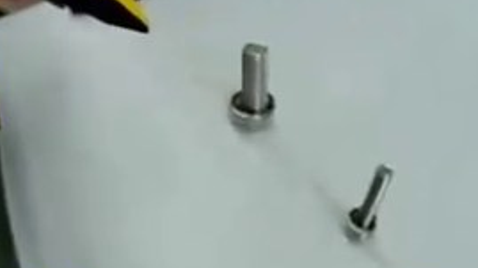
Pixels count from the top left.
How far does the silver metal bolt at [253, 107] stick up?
6.7 centimeters
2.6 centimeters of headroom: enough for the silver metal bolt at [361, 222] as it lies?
No
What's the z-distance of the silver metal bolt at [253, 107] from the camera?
28.6 centimeters
